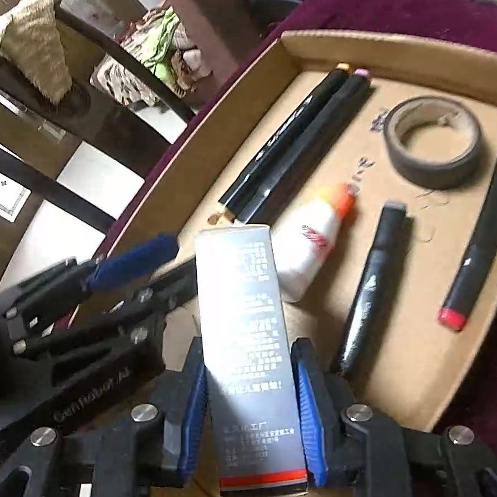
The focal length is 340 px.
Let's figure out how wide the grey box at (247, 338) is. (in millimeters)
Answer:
26 millimeters
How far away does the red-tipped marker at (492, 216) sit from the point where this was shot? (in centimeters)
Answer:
13.4 centimeters
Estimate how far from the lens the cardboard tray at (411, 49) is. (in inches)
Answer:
6.9 inches
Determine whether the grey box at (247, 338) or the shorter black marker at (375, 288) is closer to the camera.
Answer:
the grey box
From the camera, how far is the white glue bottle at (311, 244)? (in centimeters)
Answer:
16.0 centimeters
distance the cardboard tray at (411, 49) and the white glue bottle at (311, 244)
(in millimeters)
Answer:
151 millimeters
